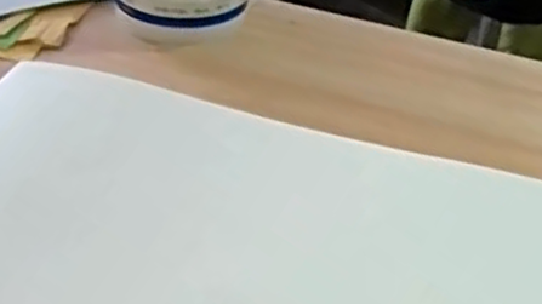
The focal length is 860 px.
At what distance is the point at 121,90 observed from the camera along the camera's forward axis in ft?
1.468

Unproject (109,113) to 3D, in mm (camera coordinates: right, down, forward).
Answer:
(-83, -20, 443)

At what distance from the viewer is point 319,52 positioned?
1335 millimetres

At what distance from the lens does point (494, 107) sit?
1248 millimetres

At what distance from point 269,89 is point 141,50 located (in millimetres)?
204

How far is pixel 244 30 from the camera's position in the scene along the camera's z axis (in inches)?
53.12

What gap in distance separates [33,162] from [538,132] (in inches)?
36.10

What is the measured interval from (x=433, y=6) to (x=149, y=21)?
51.59 inches

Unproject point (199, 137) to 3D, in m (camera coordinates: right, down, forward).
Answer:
(-0.037, -0.008, 0.449)

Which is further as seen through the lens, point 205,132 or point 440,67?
point 440,67

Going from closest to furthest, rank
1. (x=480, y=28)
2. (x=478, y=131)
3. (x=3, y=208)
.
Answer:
(x=3, y=208)
(x=478, y=131)
(x=480, y=28)

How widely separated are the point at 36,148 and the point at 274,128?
12.1 cm

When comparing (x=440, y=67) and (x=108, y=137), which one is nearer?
(x=108, y=137)

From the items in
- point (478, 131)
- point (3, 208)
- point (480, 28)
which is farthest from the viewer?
point (480, 28)

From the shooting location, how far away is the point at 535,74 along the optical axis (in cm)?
128.0

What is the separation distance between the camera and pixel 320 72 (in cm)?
131.7

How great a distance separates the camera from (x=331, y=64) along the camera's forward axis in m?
1.325

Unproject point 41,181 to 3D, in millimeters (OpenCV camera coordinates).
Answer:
(-115, 15, 432)

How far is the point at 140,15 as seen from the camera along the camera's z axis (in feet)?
4.266

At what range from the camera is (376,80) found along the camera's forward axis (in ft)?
4.276

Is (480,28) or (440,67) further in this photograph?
(480,28)

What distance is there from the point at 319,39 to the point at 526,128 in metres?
0.343

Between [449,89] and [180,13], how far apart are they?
413 millimetres
